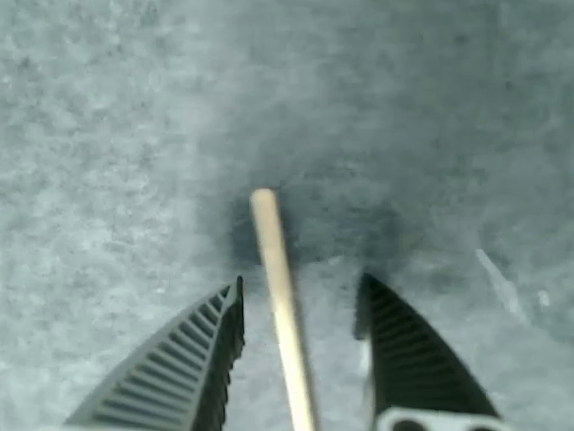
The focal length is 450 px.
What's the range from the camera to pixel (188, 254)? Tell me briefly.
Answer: 4.7in, roughly.
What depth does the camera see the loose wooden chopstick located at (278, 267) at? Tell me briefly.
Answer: Maybe 4.6in.
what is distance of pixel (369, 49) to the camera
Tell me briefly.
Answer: Around 4.0in.
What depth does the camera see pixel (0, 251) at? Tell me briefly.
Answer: Somewhere near 4.8in.
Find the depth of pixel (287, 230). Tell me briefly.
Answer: Depth: 4.6in.
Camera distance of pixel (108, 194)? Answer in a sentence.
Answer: Its depth is about 4.6in.
